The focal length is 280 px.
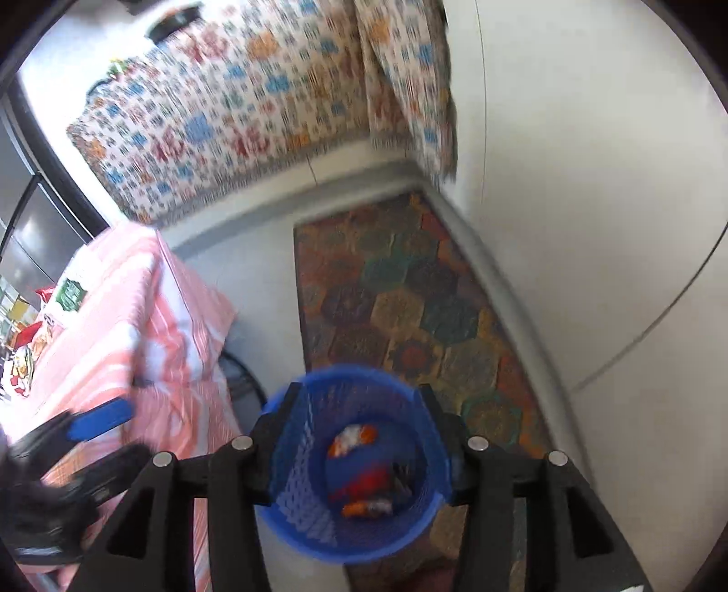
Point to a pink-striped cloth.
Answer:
[114,319]

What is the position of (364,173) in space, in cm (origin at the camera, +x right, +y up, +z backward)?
(2.1, 50.1, -91.4)

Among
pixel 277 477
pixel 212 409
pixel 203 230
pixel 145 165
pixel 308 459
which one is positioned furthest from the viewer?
pixel 203 230

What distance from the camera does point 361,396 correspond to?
422mm

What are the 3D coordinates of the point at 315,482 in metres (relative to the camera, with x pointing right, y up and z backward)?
(-0.076, -0.299, -0.425)

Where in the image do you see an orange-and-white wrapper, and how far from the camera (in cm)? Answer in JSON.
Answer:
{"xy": [353, 440], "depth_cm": 48.1}

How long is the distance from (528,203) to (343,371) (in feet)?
1.32

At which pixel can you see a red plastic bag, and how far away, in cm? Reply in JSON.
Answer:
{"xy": [369, 483], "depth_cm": 42.7}

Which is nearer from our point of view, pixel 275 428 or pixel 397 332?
pixel 275 428

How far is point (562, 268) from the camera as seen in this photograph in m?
0.35

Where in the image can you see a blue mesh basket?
(296,483)

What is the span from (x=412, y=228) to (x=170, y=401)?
77.5 centimetres

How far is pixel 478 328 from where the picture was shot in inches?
23.98

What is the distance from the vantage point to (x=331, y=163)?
0.85 metres

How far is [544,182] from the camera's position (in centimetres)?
31.9

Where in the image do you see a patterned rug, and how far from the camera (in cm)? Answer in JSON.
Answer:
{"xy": [410, 296], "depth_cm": 69.7}

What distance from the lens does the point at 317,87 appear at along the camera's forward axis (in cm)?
61.0

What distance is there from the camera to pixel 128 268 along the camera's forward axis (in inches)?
9.95

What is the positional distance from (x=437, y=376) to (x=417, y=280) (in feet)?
0.87

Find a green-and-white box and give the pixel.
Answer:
(68, 294)

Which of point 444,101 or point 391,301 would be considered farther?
point 391,301

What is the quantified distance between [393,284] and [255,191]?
0.58 metres

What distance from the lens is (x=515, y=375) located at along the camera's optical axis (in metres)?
0.53
